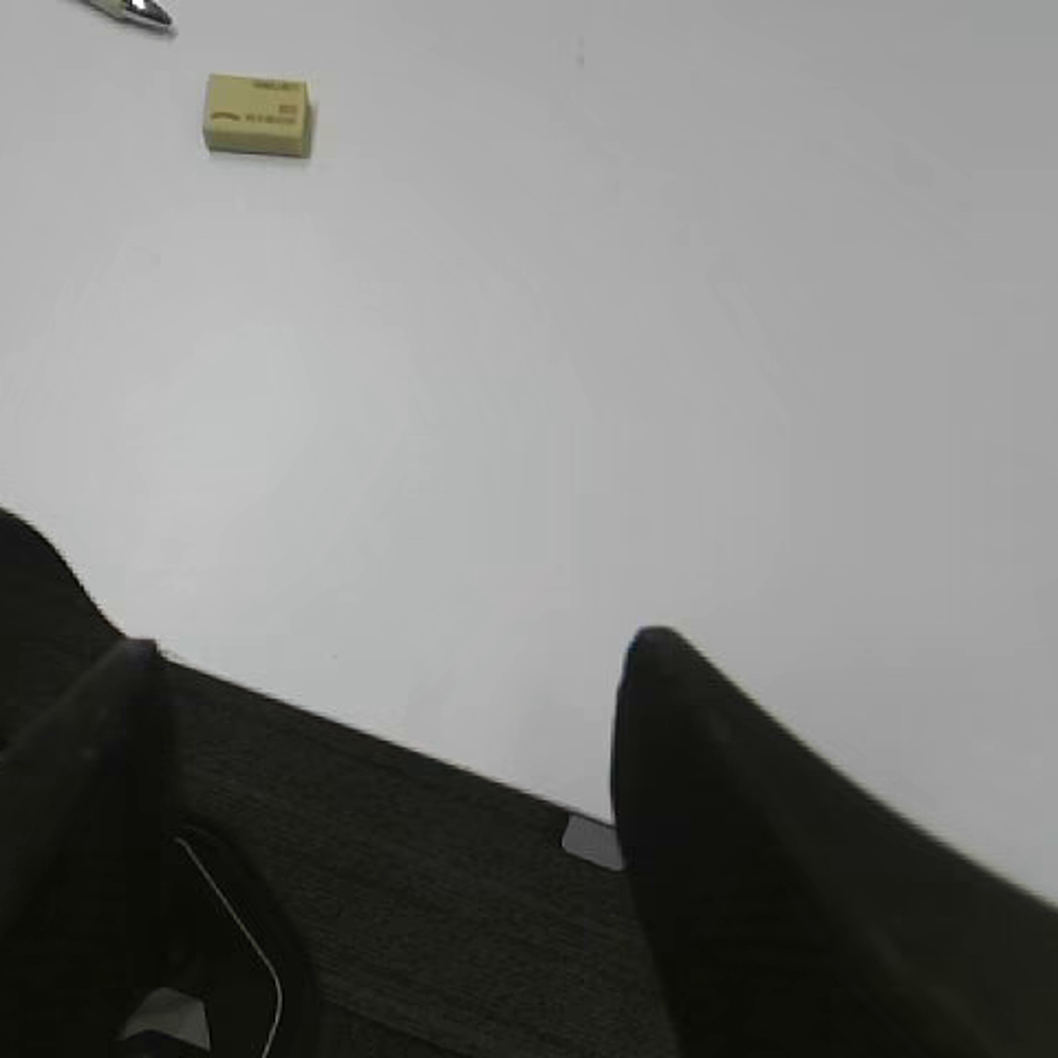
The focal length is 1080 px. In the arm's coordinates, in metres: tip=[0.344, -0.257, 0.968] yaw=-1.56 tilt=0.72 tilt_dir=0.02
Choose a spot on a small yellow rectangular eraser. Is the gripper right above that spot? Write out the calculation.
Small yellow rectangular eraser: pixel (258, 115)
Spot straight below the gripper: (390, 807)
Gap right in the image ≈ -0.041 m
Gap up in the image ≈ 0.200 m
Image right, in the arm's axes = (cos(yaw), sin(yaw)) = (cos(-1.56), sin(-1.56)) = (0.011, -1.000)
Image up, in the arm's axes = (-sin(yaw), cos(yaw)) = (1.000, 0.011)
Move = gap right × image right + gap up × image up = -0.041 × (0.011, -1.000) + 0.200 × (1.000, 0.011) = (0.200, 0.043) m
New position = tip + move = (0.344, -0.257) + (0.200, 0.043) = (0.544, -0.214) m
Length of the move = √(0.200² + 0.043²) = 0.205 m
Lined up (within 0.02 m)? 0.205 ≥ 0.02, so no
